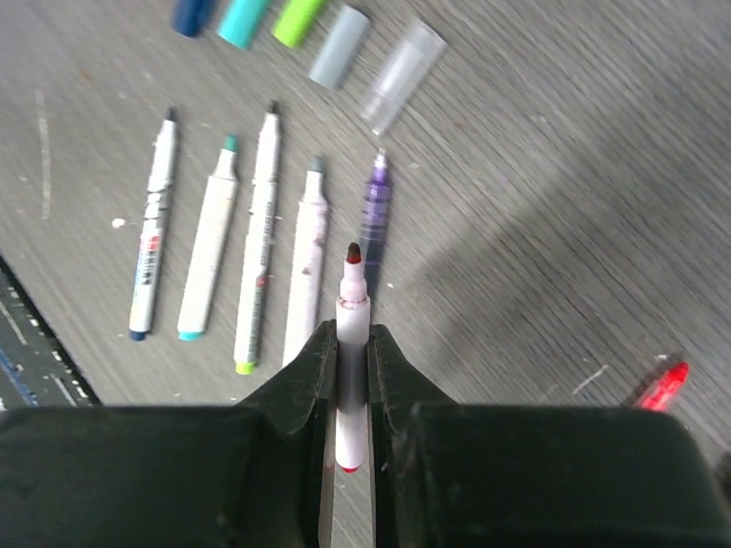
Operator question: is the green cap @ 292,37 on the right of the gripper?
No

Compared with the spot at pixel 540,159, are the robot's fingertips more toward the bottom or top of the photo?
Bottom

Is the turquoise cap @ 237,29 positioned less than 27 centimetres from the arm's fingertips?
Yes

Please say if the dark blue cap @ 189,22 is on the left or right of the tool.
Left

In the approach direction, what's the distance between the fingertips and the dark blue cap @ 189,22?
13.8 centimetres

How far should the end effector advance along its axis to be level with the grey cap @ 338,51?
9.8 centimetres

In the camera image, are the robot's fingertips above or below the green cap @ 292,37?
Below

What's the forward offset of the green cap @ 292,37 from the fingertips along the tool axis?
11.1 centimetres

